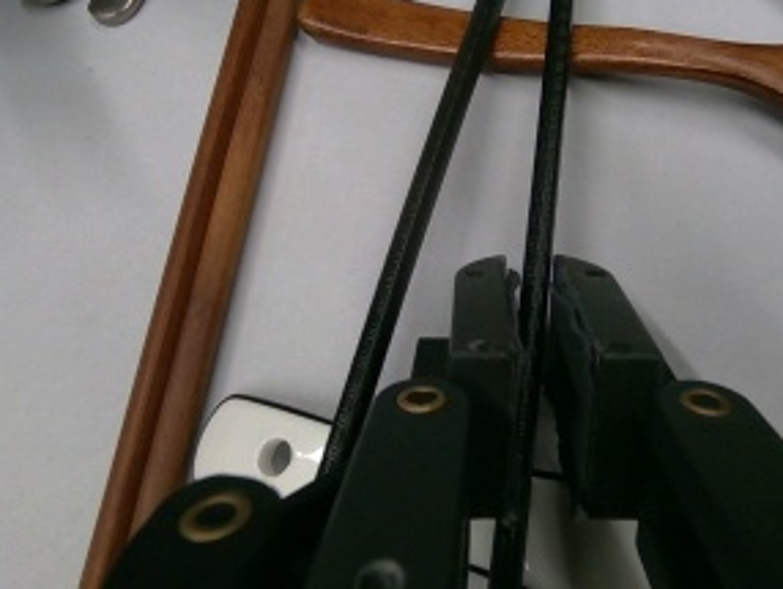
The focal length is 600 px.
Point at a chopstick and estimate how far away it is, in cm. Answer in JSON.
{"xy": [176, 365], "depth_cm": 11.1}
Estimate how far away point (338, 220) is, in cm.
12.8
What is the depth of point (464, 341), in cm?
7.3
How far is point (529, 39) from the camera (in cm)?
13.4
